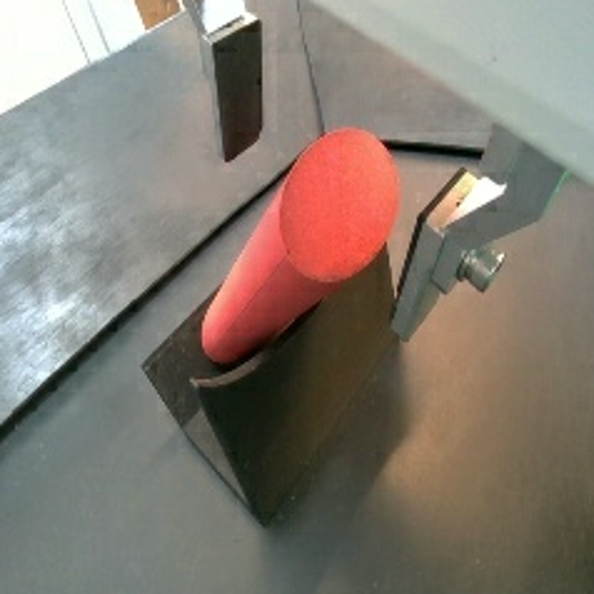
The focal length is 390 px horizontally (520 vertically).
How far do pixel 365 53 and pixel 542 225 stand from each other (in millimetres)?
261

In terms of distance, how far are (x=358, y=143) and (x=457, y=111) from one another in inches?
10.38

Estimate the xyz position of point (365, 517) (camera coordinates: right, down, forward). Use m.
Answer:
(0.031, 0.076, 0.178)

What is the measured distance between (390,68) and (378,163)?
31.7 cm

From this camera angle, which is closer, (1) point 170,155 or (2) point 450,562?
(2) point 450,562

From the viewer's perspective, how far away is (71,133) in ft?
1.268

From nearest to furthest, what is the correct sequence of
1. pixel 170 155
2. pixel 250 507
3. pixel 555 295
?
pixel 250 507
pixel 555 295
pixel 170 155

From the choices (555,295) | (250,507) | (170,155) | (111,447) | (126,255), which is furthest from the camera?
(170,155)

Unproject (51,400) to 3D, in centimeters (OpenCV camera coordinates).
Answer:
(-20.2, 6.4, 31.5)

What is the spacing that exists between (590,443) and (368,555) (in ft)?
0.335

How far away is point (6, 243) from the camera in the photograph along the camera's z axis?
13.33 inches

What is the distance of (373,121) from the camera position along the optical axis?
0.422 metres

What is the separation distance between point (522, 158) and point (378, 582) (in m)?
0.134

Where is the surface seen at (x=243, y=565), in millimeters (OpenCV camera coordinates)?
(-25, 94, 182)

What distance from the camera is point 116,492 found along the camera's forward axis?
0.763 feet

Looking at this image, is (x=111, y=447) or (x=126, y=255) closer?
(x=111, y=447)

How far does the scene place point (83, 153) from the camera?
1.260ft

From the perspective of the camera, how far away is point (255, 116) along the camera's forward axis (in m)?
0.170

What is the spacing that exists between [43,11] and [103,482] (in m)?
0.443

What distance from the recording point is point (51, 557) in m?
0.218

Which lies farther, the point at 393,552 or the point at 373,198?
the point at 393,552

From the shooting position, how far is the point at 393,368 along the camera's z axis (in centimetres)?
22.8

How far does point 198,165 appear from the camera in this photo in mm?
418
